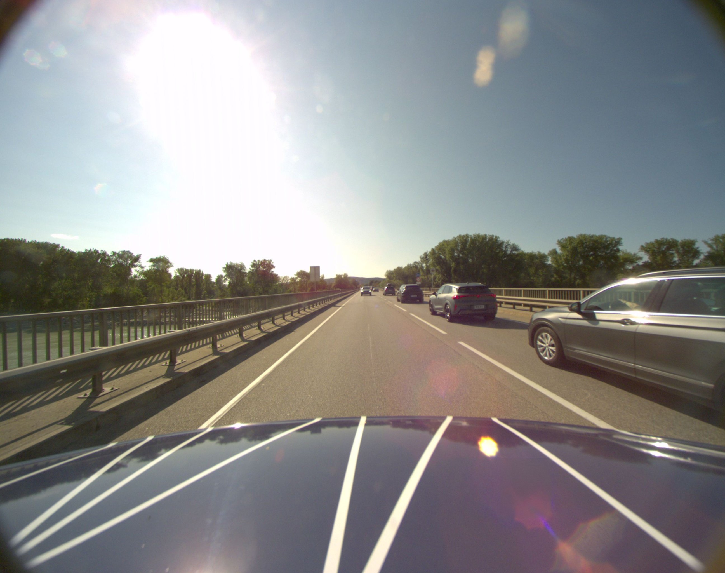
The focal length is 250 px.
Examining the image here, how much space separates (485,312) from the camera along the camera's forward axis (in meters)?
9.22

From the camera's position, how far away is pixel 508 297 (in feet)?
50.9

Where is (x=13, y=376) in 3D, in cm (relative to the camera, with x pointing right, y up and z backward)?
(-473, -117, -344)

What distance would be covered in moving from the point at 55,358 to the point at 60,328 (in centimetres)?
45

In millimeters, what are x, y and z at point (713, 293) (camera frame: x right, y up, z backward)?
(3458, -46, -2521)

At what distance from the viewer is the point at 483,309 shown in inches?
367

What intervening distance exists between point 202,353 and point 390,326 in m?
6.72

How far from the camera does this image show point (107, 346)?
468 cm

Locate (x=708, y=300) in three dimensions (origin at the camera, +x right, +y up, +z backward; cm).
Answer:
(334, -11, -247)

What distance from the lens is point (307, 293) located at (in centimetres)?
2096

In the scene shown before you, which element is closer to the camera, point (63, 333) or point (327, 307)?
point (63, 333)

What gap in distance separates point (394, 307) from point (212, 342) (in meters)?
15.0

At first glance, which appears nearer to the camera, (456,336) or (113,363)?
(113,363)

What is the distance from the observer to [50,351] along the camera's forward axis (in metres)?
3.82

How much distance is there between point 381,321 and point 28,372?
33.4 ft

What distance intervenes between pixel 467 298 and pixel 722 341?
706cm

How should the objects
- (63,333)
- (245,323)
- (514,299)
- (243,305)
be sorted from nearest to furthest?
(63,333) < (245,323) < (243,305) < (514,299)

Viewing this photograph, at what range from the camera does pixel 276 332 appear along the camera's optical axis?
900 cm

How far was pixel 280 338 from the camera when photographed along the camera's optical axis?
28.3 feet

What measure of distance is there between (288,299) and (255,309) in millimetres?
4842

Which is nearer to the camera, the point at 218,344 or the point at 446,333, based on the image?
the point at 218,344

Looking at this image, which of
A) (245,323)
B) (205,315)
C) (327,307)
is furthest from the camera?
(327,307)

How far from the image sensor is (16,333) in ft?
11.3
